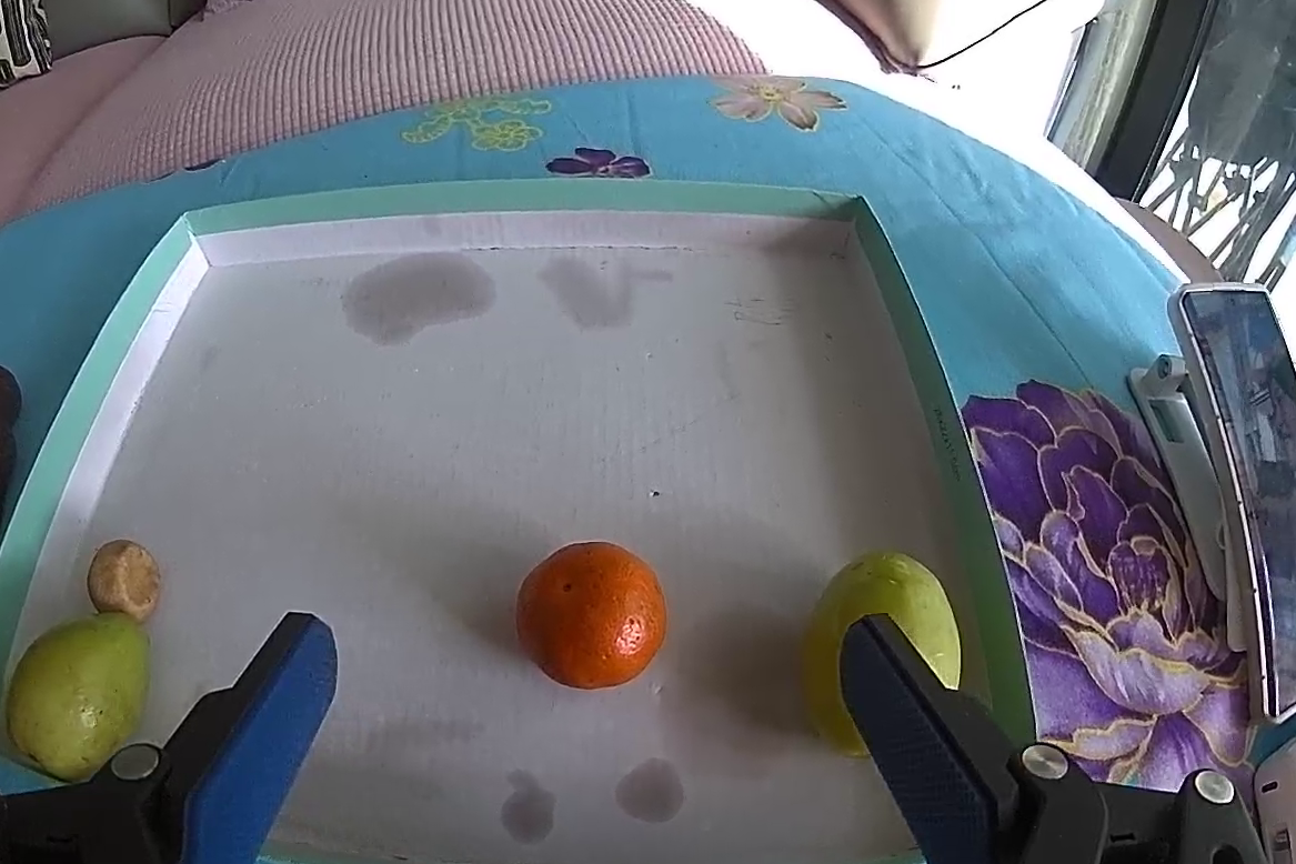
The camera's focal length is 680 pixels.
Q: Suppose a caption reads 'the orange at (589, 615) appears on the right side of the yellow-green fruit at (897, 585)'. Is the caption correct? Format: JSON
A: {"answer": "no"}
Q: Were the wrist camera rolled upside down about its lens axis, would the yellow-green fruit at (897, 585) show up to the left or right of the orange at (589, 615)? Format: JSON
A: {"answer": "left"}
